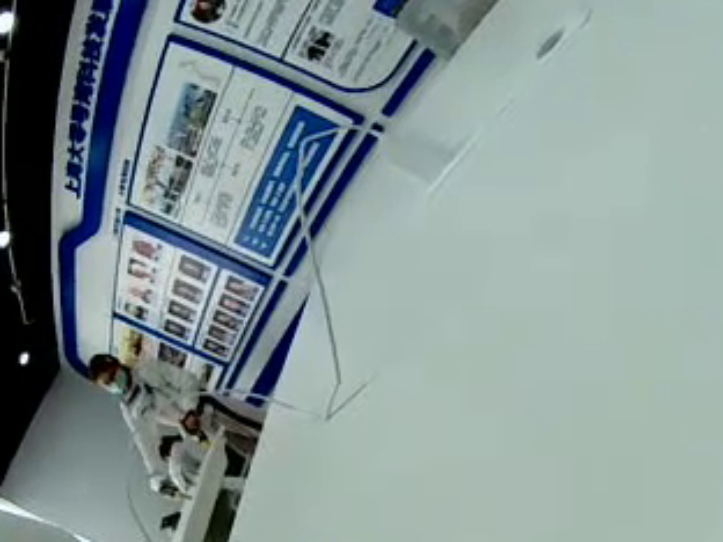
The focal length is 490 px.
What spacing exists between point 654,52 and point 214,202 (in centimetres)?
272.1

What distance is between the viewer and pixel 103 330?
3.575 m

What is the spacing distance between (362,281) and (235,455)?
177.7 centimetres

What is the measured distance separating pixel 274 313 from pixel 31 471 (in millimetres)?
2677

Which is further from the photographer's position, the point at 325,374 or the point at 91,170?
the point at 91,170

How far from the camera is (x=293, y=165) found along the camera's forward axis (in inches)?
99.52

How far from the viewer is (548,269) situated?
0.690 feet

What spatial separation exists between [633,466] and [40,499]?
458.4cm

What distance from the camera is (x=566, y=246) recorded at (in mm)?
205

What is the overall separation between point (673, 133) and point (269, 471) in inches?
21.97

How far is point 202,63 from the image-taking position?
218.2 centimetres

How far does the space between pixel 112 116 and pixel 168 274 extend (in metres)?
1.160

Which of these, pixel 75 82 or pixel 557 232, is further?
pixel 75 82

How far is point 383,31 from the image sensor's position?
78.92 inches

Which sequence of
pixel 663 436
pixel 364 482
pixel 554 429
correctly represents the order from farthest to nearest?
pixel 364 482
pixel 554 429
pixel 663 436

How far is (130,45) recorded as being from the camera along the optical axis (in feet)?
6.960

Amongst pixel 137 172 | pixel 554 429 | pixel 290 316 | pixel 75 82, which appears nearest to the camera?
pixel 554 429

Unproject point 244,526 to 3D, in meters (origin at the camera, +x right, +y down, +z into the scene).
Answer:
(-0.160, 0.325, 0.565)

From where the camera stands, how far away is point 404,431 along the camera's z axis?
26.2cm

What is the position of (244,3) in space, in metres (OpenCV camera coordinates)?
(-0.533, -1.258, 1.972)

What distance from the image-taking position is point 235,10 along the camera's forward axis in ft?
6.548

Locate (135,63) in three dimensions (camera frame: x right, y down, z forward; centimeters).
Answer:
(-113.8, -113.4, 218.8)
